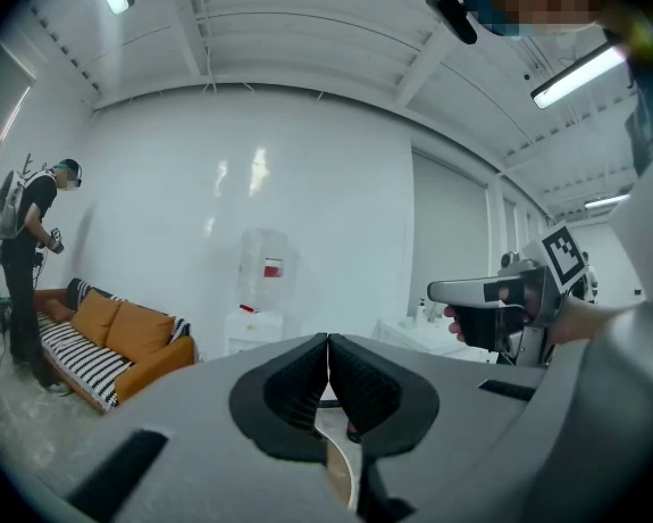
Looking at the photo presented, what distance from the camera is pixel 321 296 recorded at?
3.896 feet

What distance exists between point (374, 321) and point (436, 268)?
0.85 metres

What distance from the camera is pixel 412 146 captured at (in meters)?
1.54

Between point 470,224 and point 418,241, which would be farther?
point 470,224

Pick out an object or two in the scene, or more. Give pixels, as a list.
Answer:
- water dispenser (260, 291)

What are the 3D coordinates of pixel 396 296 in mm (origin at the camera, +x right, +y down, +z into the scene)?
(557, 279, 1294)

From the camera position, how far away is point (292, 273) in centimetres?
115.6

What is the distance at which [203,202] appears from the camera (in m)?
1.04

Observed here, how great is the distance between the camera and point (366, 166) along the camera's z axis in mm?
1273

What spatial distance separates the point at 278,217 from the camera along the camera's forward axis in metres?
1.15

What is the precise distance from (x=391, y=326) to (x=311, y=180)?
1.21 meters

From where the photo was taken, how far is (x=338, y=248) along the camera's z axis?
47.84 inches

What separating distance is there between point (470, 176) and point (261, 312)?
286.4 centimetres

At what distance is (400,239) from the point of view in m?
1.31

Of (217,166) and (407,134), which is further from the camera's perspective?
(407,134)

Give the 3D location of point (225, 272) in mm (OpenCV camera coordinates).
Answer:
(-690, 81, 1072)

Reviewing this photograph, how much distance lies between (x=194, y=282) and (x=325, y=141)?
4.839 ft
